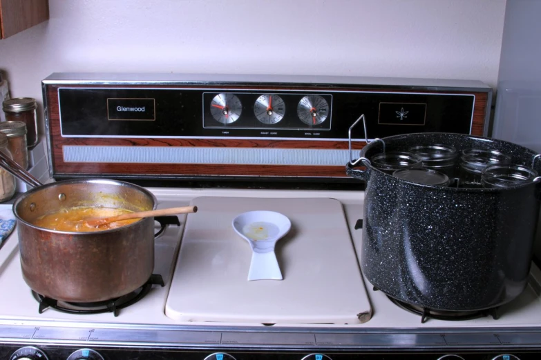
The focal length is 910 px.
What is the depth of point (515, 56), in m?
1.795
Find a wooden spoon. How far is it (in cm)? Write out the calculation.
Pixel: (139, 216)
Opposite edges: (80, 223), (196, 207)
Size in pixels = sqrt((196 - 80)**2 + (223 - 207)**2) = 117 px
True size ~ 18.3 cm
Distance from the camera = focal length * true size / size in pixels = 910 * 18.3 / 117 = 142.3 cm
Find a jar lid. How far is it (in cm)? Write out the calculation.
Pixel: (423, 176)
Opposite edges: (392, 173), (450, 181)
Size in pixels = sqrt((450 - 392)**2 + (181 - 173)**2) = 59 px
True size ~ 9.3 cm
Distance from the camera = focal length * true size / size in pixels = 910 * 9.3 / 59 = 143.4 cm
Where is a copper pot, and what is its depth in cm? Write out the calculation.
Pixel: (85, 250)
Opposite edges: (19, 240), (153, 244)
Size in pixels = sqrt((153 - 19)**2 + (244 - 240)**2) = 134 px
True size ~ 20.5 cm
Distance from the camera = focal length * true size / size in pixels = 910 * 20.5 / 134 = 139.2 cm
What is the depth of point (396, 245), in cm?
140.3
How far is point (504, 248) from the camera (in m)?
1.368
